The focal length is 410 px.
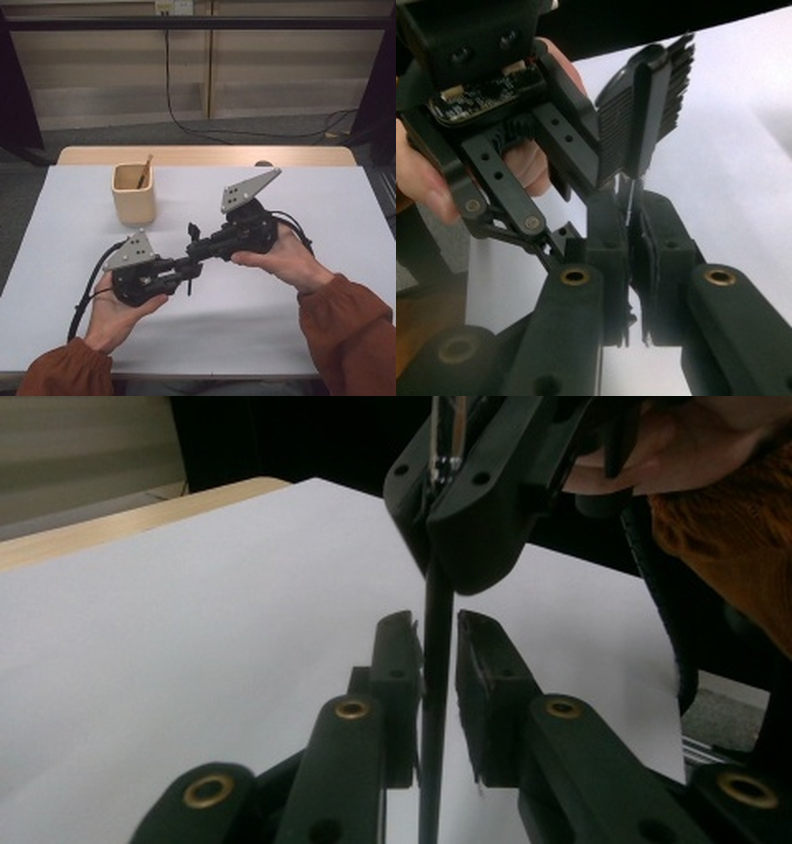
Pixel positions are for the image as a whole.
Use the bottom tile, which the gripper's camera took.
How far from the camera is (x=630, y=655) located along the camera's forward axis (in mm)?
343

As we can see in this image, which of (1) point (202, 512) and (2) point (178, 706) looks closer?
(2) point (178, 706)

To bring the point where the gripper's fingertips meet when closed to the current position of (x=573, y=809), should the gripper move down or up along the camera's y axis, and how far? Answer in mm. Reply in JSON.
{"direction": "down", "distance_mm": 19}

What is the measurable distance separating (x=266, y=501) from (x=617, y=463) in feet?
1.524

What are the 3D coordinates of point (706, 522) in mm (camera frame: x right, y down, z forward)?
(150, -48, 195)

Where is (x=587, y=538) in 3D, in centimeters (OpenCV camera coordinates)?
(44.3, -18.9, 93.9)

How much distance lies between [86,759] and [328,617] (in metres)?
0.177

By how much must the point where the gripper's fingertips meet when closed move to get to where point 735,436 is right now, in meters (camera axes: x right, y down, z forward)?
(0.126, -0.081, 0.048)

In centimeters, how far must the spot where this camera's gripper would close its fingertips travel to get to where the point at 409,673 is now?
3.5

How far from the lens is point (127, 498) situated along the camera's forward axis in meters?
1.516

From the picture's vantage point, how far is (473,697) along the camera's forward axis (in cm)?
8.6

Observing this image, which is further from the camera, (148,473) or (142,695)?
(148,473)

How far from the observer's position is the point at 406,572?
16.15 inches

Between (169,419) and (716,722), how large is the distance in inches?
86.15

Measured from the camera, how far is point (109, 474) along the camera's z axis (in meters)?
1.408

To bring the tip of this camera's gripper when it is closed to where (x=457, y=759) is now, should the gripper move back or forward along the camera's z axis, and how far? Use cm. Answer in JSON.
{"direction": "forward", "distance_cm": 12.1}

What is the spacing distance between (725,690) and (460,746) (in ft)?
5.385

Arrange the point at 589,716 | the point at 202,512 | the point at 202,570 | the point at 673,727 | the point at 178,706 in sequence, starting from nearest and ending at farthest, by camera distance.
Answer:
the point at 589,716 < the point at 178,706 < the point at 673,727 < the point at 202,570 < the point at 202,512

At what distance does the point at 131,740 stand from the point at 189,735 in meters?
0.028

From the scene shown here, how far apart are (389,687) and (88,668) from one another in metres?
0.257

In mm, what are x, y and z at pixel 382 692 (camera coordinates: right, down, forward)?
(-3, 14, 78)

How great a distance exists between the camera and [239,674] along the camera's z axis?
0.866 ft

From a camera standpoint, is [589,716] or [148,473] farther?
[148,473]

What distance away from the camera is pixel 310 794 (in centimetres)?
5.4

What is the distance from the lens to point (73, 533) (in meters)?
0.420

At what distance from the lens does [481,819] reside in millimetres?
207

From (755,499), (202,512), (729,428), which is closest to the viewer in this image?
(729,428)
